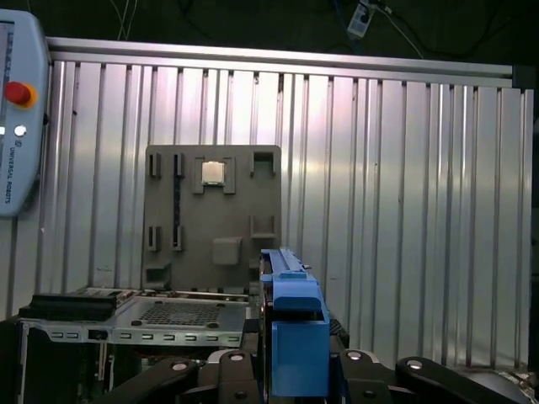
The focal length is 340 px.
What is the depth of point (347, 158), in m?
0.53
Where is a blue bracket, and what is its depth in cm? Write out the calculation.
Position in the image: (300, 342)
Edge pixels: (272, 325), (329, 319)
Size in the image = sqrt((329 - 272)^2 + (325 - 319)^2) = 57 px
Real size: about 2.1 cm
Depth = focal length * real size / size in the image = 340 * 2.1 / 57 = 12.5 cm
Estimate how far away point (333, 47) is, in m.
1.38
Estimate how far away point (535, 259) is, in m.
0.55
